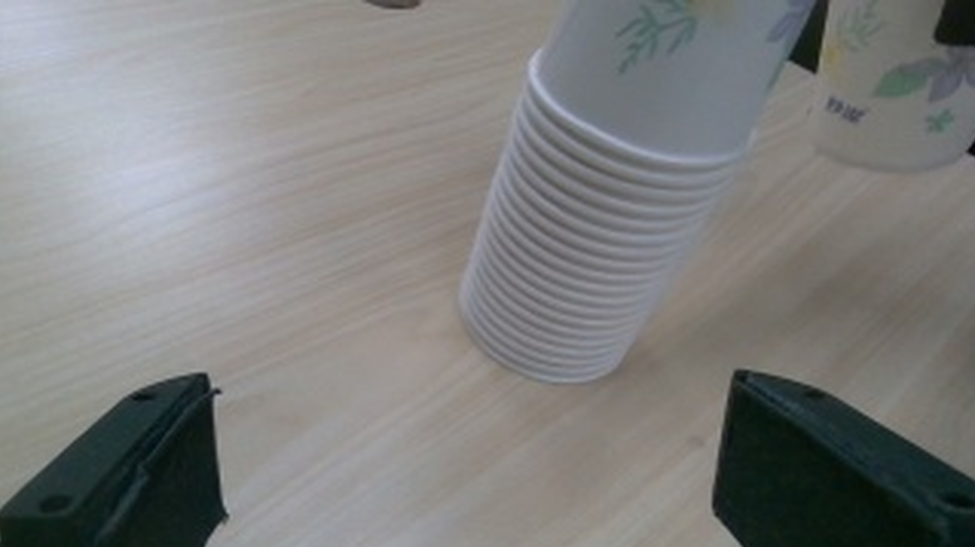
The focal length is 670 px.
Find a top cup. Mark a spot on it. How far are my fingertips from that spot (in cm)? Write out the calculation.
Where the fingertips would meet: pixel (460, 411), depth ~ 11.4 cm
Top cup: pixel (658, 68), depth ~ 16.9 cm
Ahead = object depth - fingertip depth = 16.9 - 11.4 = 5.5 cm
Right of the fingertips ~ 5.6 cm
Down from the fingertips ~ -8.4 cm
Straight-line distance = sqrt(ahead**2 + right**2 + down**2) = sqrt(5.5**2 + 5.6**2 + (-8.4)**2) = 11.5 cm
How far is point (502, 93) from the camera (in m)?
0.41
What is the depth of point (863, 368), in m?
0.29
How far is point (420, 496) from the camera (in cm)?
21.8
